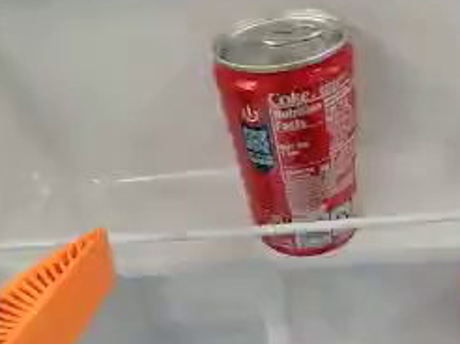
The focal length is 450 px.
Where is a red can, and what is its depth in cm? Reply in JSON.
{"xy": [283, 68], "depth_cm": 15.6}
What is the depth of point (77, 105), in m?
0.242
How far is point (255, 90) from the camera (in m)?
0.160
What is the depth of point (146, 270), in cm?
22.9
